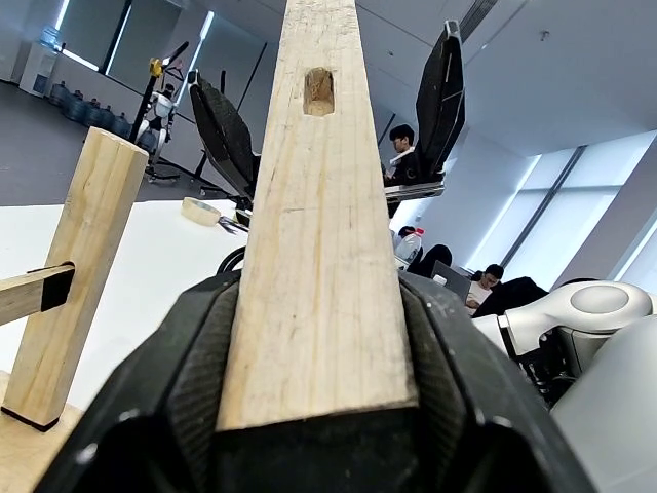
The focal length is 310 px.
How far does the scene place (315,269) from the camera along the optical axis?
81 mm

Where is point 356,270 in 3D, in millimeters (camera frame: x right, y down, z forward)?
(7, 2, 80)

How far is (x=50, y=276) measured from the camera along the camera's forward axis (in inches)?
8.34

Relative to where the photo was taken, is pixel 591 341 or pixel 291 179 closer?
pixel 291 179

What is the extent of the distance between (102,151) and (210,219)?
81.7cm

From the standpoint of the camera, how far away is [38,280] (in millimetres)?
203

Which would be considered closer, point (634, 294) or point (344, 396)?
point (344, 396)

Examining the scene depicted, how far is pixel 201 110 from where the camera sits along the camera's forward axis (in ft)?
0.403

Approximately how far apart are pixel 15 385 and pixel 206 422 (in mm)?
282

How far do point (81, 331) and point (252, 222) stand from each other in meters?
0.236

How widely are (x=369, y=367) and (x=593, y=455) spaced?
21.1 centimetres

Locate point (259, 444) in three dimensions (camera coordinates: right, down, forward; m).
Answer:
(-0.014, 0.036, 0.062)

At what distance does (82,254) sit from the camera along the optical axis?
0.230 meters

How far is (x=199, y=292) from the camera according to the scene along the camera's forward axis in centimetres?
7.5

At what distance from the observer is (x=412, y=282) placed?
0.261 feet

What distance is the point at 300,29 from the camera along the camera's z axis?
140 millimetres

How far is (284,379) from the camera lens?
66mm

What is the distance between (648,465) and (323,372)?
8.08 inches

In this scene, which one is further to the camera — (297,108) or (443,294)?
(297,108)

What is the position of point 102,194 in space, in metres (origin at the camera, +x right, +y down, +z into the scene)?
(-0.164, -0.049, 0.226)

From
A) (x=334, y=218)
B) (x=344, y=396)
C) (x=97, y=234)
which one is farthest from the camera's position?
(x=97, y=234)

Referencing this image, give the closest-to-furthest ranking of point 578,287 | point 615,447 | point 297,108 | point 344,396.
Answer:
point 344,396 < point 297,108 < point 615,447 < point 578,287

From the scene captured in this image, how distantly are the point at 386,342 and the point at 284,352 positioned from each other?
2.3 cm
